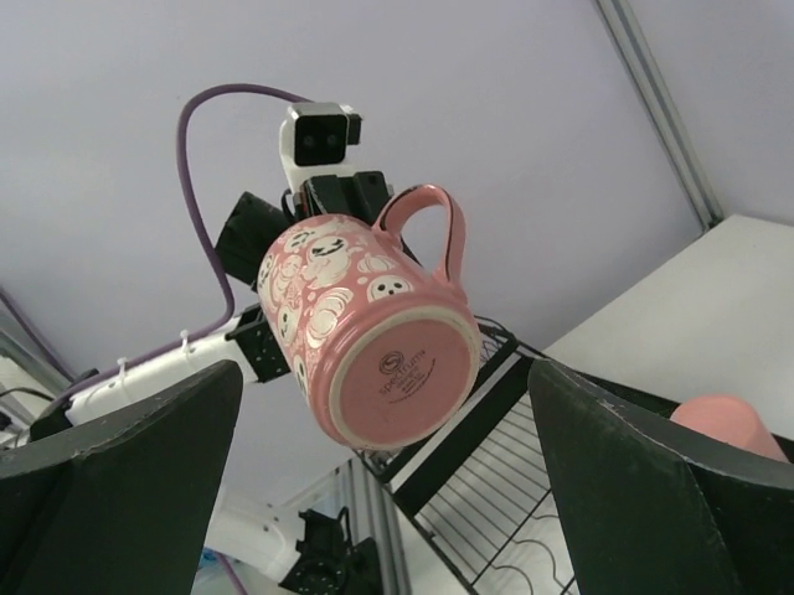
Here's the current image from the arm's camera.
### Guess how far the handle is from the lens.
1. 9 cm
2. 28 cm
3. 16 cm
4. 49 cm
2.

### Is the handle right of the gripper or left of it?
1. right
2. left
1.

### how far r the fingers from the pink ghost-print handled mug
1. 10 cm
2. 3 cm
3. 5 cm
3.

